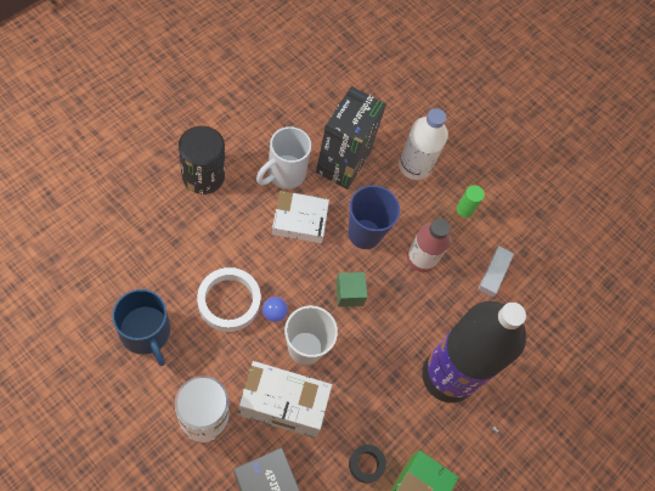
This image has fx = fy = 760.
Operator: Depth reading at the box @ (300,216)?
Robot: ~1.27 metres
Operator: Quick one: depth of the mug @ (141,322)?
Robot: ~1.19 metres
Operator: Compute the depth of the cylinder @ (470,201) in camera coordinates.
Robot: ~1.29 metres
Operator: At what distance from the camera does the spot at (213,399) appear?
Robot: ~1.06 metres
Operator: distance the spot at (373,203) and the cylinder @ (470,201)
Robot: ~0.17 metres
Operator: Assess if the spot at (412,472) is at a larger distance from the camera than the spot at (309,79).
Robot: No
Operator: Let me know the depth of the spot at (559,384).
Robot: ~1.24 metres
